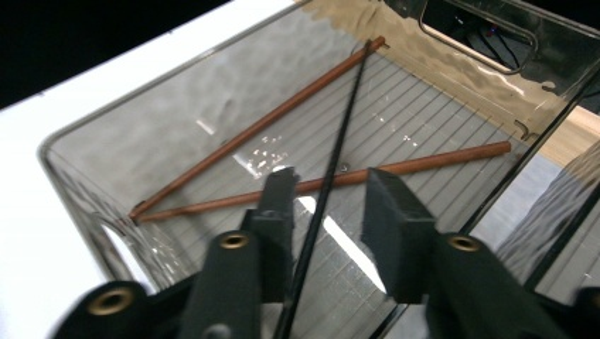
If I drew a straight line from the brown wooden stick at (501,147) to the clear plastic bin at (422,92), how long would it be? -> 0.072 m.
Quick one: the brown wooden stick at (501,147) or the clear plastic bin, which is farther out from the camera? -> The clear plastic bin.
